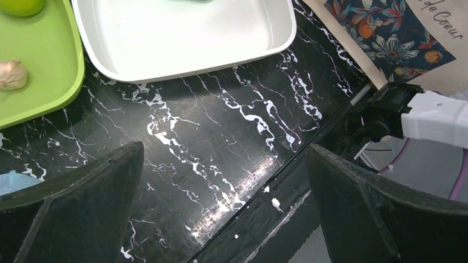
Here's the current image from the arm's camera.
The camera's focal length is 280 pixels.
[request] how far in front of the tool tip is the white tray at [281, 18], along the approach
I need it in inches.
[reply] 15.5 inches
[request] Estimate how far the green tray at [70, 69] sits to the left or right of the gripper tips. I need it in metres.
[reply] 0.264 metres left
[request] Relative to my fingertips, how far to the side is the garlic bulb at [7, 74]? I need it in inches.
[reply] 12.8 inches left
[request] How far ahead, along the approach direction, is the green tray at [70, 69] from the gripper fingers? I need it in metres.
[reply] 0.276 metres
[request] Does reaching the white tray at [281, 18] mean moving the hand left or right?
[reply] Right
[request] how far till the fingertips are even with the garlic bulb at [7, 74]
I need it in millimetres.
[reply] 227 millimetres
